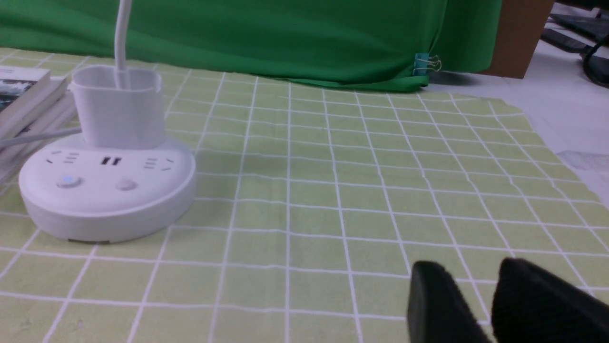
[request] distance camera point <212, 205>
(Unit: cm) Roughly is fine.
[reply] 37
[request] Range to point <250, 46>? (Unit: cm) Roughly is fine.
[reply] 61
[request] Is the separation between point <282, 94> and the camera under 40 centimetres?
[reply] no
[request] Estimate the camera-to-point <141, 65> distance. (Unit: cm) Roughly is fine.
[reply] 60
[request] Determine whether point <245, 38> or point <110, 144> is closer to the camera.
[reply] point <110, 144>
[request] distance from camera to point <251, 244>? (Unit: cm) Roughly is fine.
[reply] 34
